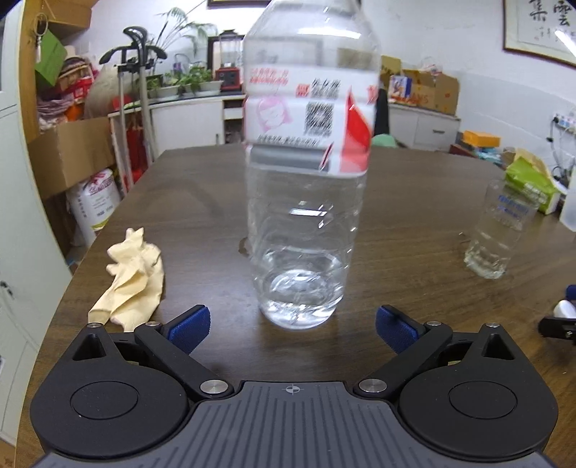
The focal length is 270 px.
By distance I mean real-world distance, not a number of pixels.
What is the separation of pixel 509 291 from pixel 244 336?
0.849 ft

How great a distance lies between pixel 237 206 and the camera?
1.057ft

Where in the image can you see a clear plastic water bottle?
[306, 202]

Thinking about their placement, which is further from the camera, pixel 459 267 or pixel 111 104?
pixel 111 104

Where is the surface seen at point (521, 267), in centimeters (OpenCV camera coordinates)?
(28.0, 2.9, 24.4)

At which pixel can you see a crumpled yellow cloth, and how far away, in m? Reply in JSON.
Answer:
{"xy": [131, 277], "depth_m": 0.175}

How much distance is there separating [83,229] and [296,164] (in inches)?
65.24

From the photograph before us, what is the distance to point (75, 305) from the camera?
171mm

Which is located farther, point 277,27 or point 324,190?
point 324,190

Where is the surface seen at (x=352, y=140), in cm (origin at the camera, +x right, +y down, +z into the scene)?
(2.3, -4.2, 10.3)

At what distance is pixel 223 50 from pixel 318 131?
1949 millimetres

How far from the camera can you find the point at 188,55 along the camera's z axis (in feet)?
4.852

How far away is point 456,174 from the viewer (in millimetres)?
508

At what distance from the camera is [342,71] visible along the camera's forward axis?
3.34 inches

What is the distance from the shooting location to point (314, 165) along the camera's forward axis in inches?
4.27

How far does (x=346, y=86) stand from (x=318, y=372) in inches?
5.99

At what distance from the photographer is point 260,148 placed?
0.109 meters

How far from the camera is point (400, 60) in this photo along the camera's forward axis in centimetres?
180.1

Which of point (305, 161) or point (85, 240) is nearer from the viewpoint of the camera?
point (305, 161)
